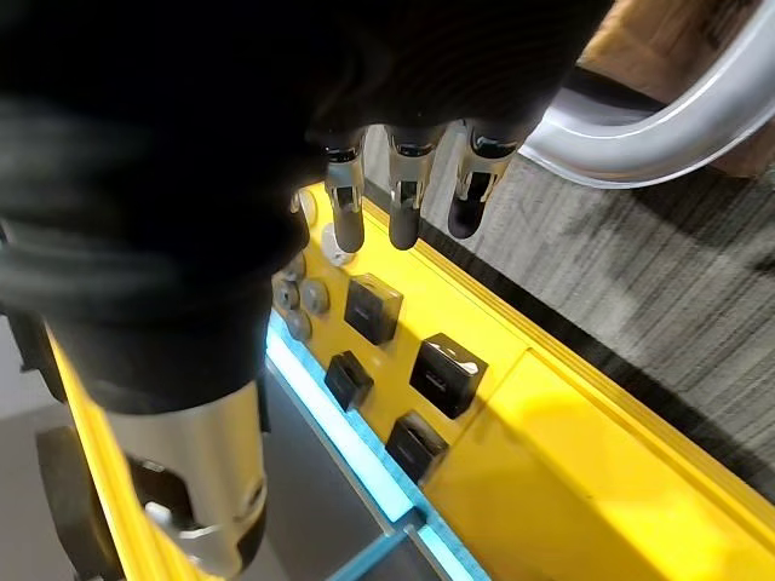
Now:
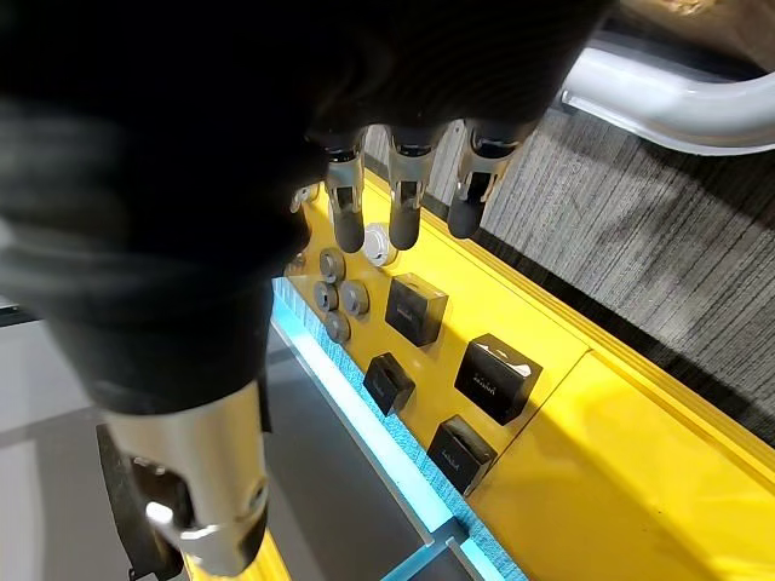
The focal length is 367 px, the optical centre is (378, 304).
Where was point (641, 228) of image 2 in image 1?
[579, 233]
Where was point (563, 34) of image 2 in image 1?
on the gripper
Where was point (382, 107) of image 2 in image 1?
on the gripper
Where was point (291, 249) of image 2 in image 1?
on the gripper
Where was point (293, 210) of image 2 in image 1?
on the gripper
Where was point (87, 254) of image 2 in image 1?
on the gripper
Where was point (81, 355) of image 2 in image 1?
on the gripper
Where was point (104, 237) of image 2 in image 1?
on the gripper
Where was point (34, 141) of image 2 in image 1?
on the gripper
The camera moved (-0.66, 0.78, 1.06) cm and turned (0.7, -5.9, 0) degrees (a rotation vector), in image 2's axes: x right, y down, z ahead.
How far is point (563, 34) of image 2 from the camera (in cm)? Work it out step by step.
In image 1: it moves with the camera, so can't triangulate
Depth ≈ 6.5 cm
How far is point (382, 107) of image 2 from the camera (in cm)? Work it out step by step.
In image 1: it moves with the camera, so can't triangulate
Depth ≈ 7.1 cm
